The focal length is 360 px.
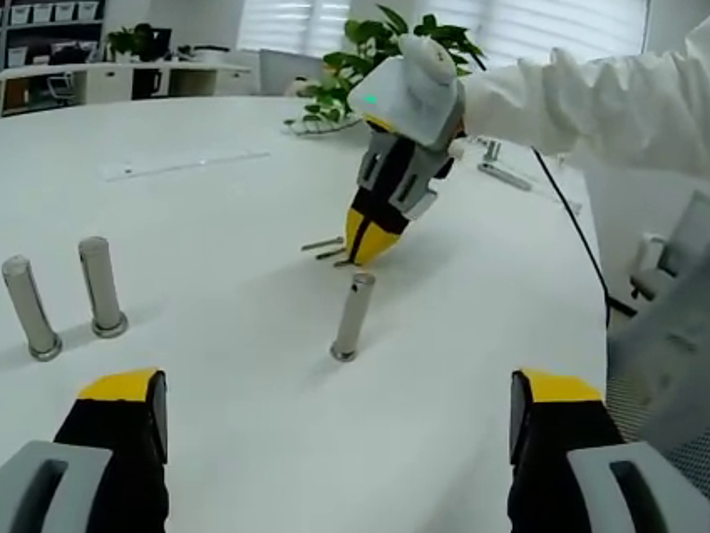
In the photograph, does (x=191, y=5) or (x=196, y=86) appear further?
(x=191, y=5)

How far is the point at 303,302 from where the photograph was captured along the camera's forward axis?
0.27m

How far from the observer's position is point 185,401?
173mm

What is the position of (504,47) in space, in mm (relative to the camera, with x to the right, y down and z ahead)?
(1058, -1444, 1936)

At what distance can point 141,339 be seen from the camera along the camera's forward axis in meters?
0.20

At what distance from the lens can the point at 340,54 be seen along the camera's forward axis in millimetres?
765

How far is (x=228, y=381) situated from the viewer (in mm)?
194

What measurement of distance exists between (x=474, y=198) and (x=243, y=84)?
9.485 ft

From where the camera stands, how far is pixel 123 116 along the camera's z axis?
638 millimetres

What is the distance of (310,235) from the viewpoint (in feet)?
1.20

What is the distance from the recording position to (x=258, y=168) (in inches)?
19.85

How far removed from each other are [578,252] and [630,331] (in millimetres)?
260

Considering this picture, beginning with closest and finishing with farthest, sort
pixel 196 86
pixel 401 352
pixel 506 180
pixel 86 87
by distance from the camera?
pixel 401 352, pixel 506 180, pixel 86 87, pixel 196 86

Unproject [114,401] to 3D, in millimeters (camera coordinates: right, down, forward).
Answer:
(-66, 40, 78)

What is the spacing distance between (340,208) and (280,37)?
3.51 meters

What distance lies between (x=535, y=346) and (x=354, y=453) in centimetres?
19.6

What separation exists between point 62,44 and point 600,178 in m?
5.77

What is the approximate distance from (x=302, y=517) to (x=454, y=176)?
0.70m

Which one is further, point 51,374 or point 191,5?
point 191,5

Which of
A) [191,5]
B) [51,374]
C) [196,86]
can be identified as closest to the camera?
[51,374]

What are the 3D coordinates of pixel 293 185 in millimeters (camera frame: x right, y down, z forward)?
(-84, -112, 479)

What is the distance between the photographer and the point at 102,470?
5.4 centimetres
